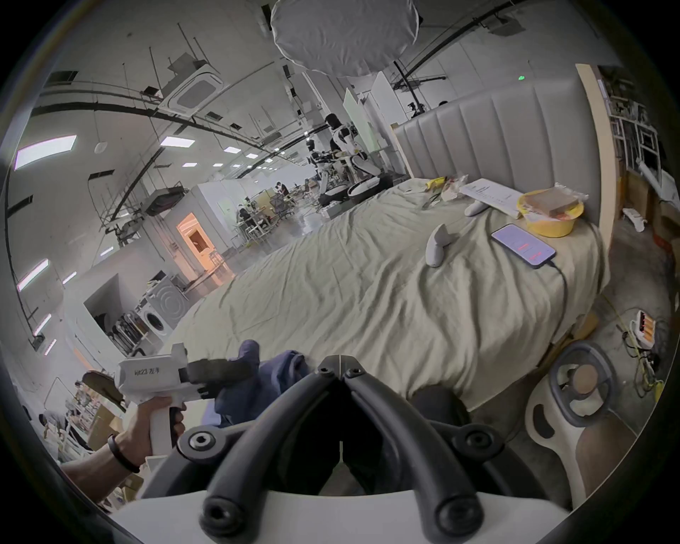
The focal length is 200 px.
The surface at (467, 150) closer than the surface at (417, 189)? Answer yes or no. yes
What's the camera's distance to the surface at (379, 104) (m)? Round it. roughly 2.5 m
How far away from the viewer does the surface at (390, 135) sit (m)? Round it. roughly 3.0 m
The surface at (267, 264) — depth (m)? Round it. roughly 1.1 m
